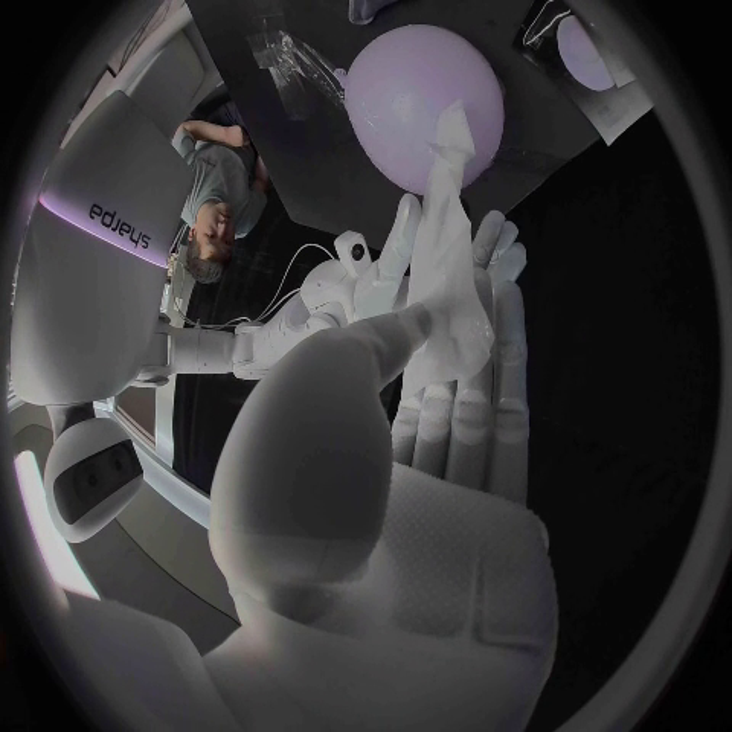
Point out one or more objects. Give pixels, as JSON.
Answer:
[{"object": "balloon", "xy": [424, 96]}, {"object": "mask", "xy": [452, 252]}]

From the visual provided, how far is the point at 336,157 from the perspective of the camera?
0.356 m

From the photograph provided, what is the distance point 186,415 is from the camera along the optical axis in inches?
41.05

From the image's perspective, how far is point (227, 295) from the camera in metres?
1.133

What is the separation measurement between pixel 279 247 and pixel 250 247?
0.671ft

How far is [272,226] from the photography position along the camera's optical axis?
3.686 feet

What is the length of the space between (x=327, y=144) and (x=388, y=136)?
11.03 inches

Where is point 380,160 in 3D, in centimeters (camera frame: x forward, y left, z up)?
(18.1, -1.2, 17.9)

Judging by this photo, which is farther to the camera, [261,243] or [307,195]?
[261,243]

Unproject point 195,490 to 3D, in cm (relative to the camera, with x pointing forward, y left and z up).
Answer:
(102.8, 119.4, -67.8)

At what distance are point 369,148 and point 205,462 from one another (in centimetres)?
160.0

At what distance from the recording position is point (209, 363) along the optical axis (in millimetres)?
391

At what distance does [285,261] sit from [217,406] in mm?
844

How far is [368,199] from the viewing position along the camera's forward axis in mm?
460

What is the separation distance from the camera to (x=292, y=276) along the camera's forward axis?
116.2 centimetres

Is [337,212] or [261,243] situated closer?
[337,212]

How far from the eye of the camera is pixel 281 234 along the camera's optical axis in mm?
1137

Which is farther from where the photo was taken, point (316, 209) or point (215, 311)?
point (215, 311)
